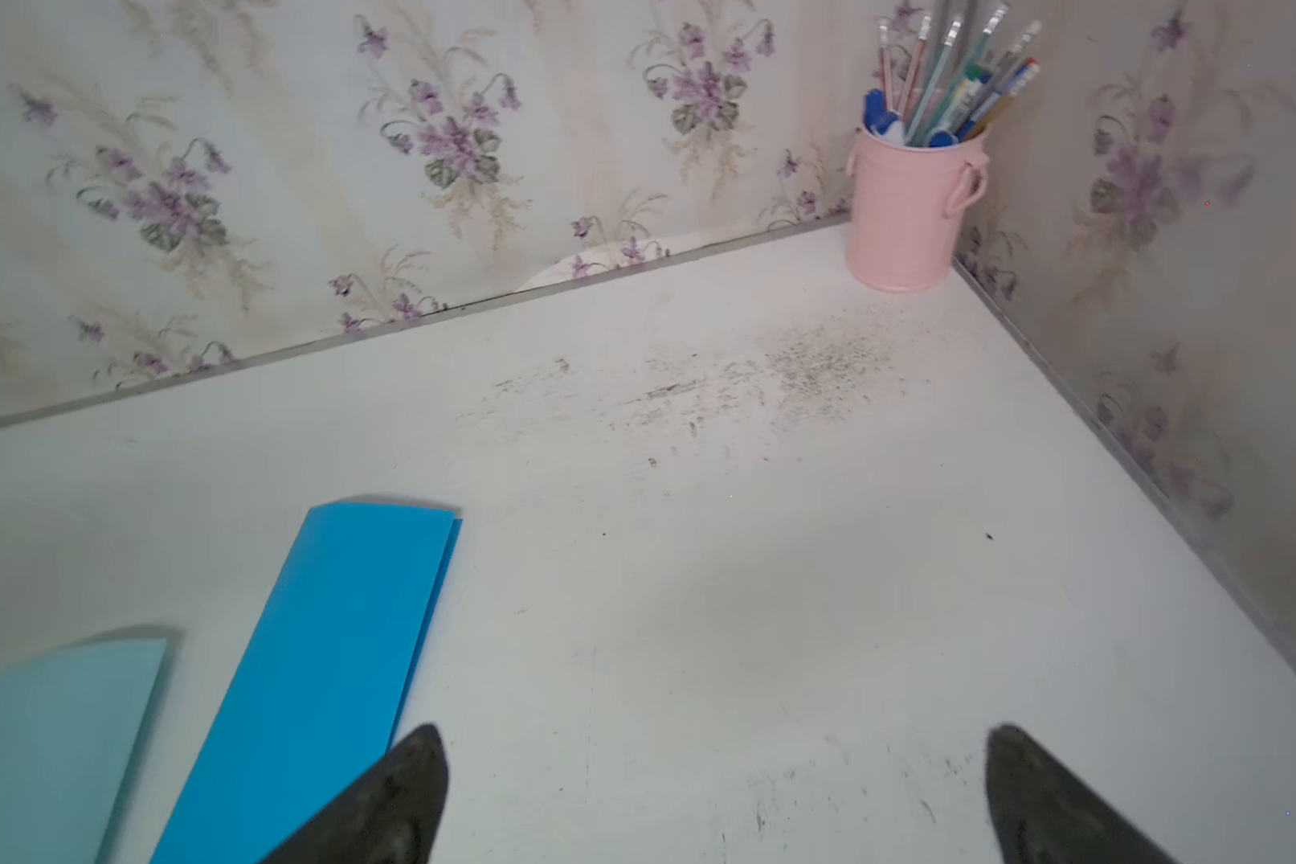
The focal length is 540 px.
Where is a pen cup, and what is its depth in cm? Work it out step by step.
Position in the image: (917, 186)
Edge pixels: (913, 291), (918, 148)
Size in the image = √((918 − 913)² + (291 − 148)²) = 143 px
True size ≈ 11.4 cm
Depth = focal length × true size / size in the image = 540 × 11.4 / 143 = 43.0 cm
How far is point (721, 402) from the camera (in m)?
0.433
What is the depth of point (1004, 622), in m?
0.310
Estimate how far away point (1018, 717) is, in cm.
28.1
